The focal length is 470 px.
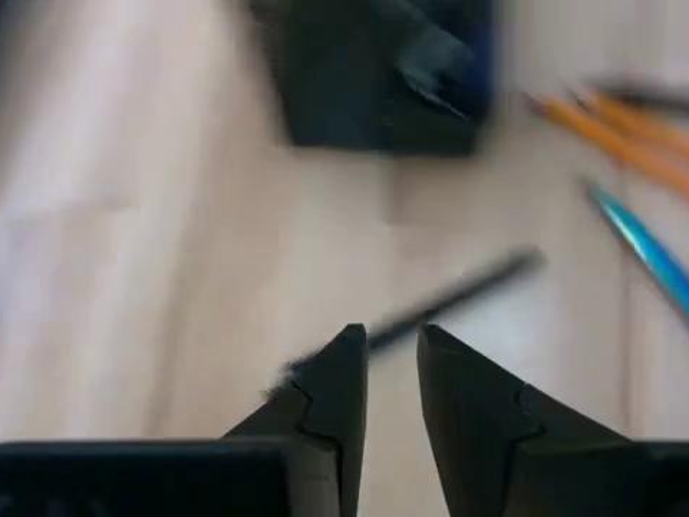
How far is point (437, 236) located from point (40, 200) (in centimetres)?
20.8

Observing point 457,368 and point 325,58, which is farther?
point 325,58

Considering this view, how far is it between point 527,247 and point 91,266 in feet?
0.712

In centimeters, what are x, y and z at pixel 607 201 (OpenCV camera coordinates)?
(12.8, -2.8, 22.3)

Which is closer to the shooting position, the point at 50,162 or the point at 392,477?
the point at 392,477

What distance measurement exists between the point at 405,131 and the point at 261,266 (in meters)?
0.098

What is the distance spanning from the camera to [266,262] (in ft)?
0.754

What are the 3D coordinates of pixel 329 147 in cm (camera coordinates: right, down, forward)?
(-0.8, -5.8, 24.2)

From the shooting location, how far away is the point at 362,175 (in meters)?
0.237

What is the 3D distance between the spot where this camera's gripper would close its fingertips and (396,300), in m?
0.112

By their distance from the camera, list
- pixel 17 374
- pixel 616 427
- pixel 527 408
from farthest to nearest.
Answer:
pixel 17 374
pixel 616 427
pixel 527 408

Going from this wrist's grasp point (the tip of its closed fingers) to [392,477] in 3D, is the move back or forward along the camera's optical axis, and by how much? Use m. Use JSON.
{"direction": "forward", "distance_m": 0.094}

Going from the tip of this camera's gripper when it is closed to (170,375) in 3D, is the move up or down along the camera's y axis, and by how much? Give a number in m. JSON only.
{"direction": "down", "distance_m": 0.035}

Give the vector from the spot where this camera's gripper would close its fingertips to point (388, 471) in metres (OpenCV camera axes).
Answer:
(0.008, 0.074, 0.094)

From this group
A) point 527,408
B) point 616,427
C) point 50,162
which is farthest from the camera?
point 50,162

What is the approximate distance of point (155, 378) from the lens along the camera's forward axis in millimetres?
220

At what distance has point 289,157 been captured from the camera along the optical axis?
0.243 meters

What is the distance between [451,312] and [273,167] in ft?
0.380

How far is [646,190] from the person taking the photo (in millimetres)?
225

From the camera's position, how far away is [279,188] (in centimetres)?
23.9

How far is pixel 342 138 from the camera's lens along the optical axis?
0.782 ft

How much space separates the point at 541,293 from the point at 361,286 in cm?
8.5

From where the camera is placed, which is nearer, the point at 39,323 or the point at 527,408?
the point at 527,408

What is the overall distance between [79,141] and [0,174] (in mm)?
46

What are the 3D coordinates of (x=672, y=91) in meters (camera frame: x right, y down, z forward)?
(0.170, -0.087, 0.237)

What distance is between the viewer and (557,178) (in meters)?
0.230

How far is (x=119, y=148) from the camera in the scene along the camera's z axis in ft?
0.823
